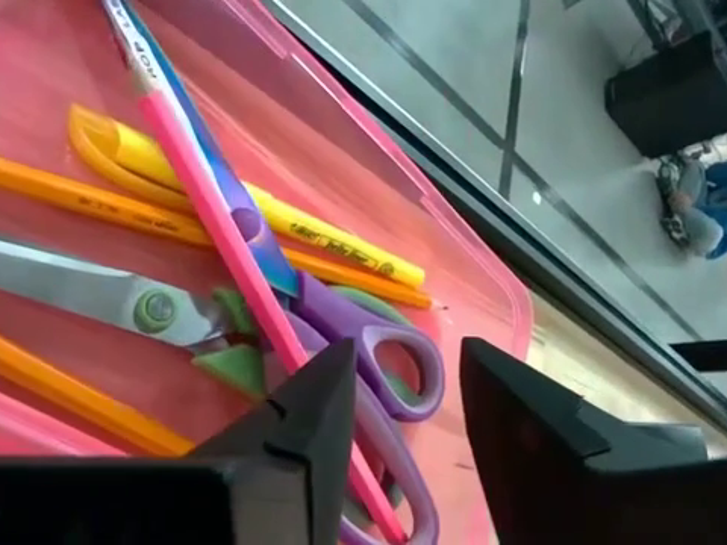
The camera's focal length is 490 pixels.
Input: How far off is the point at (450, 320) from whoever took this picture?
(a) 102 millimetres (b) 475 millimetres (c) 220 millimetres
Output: (c) 220 millimetres
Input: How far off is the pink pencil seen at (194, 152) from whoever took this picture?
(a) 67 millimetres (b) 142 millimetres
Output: (b) 142 millimetres
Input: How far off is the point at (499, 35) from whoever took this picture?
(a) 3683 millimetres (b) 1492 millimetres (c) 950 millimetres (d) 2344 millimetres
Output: (d) 2344 millimetres
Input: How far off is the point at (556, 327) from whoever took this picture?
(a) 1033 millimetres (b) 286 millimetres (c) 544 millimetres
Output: (b) 286 millimetres
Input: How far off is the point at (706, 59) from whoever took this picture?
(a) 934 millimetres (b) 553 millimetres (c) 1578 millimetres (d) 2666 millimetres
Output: (d) 2666 millimetres
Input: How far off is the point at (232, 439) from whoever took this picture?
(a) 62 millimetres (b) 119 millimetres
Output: (a) 62 millimetres
